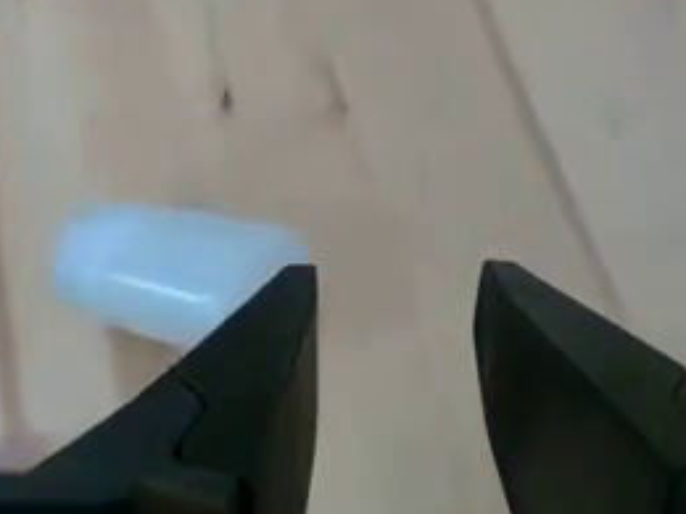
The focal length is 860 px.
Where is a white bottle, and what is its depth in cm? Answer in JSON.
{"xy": [164, 270], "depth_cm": 20.3}
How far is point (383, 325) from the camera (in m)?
0.205
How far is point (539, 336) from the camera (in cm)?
8.2
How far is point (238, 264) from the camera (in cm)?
19.7
